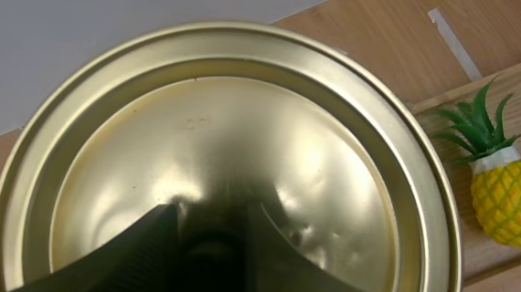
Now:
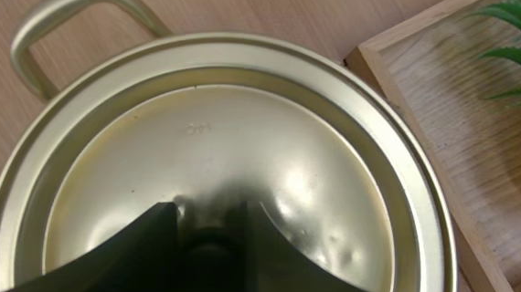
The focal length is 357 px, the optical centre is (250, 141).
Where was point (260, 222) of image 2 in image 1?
on the gripper
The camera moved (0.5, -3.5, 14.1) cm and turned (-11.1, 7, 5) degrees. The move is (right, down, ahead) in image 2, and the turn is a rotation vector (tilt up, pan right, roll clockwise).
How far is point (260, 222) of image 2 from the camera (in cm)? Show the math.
Same point in image 1: it moves with the camera, so can't triangulate
Depth ≈ 11.1 cm
